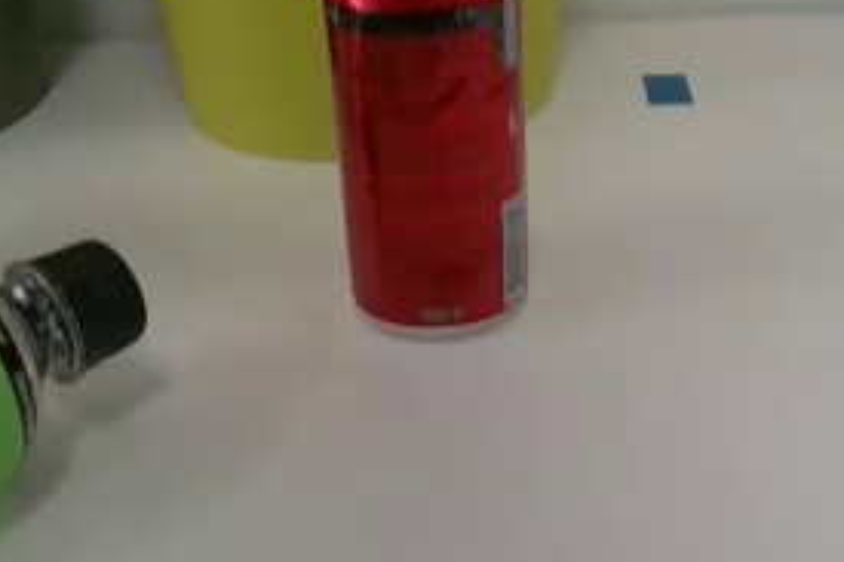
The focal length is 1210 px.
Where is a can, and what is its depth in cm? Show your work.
Pixel: (434, 130)
Opposite edges: (338, 135), (522, 127)
Size in the image = √((522 − 338)² + (135 − 127)²) = 184 px
True size ≈ 4.9 cm
Distance from the camera = focal length × true size ÷ size in the image = 1210 × 4.9 ÷ 184 = 32.2 cm
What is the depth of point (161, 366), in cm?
33.8
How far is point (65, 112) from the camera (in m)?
0.524
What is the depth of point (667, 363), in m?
0.330
